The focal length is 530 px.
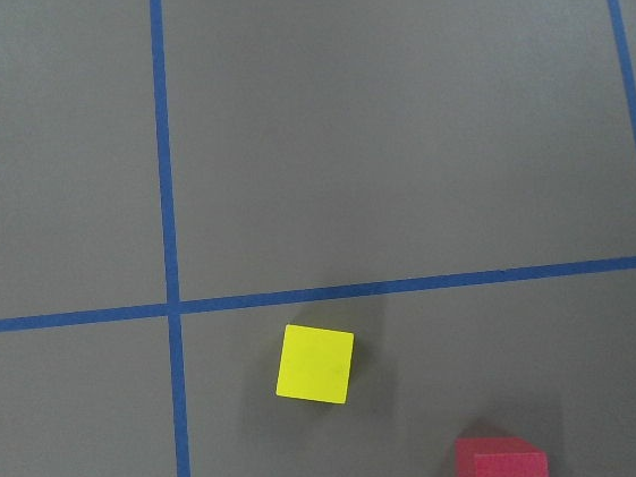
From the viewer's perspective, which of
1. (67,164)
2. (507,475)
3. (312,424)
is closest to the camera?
(507,475)

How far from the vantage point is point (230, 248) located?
426mm

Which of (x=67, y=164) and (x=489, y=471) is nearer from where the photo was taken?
(x=489, y=471)

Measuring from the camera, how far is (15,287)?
16.47 inches

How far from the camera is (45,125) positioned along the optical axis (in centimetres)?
43.8

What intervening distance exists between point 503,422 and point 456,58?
30.2 centimetres

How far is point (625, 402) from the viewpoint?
0.41 m

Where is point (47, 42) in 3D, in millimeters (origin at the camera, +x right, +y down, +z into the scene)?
(-231, -168, 449)

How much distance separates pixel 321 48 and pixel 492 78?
0.15 m

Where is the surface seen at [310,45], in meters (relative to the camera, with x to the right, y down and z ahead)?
(-0.007, -0.165, 0.452)

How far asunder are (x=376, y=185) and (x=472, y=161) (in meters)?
0.08

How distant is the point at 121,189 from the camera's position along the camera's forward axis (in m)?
0.43

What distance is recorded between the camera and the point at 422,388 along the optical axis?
0.41 meters

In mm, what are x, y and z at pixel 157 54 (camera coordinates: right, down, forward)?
(-137, -156, 449)

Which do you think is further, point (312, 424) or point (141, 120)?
point (141, 120)

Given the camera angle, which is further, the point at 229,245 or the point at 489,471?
the point at 229,245

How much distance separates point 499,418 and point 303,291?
183 millimetres

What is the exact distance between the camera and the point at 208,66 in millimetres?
448

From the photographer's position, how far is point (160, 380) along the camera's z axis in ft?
1.34

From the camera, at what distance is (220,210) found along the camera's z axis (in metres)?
0.43

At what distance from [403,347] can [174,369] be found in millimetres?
182

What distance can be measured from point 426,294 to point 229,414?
0.598 feet

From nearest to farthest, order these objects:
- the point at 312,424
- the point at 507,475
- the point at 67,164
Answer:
the point at 507,475
the point at 312,424
the point at 67,164
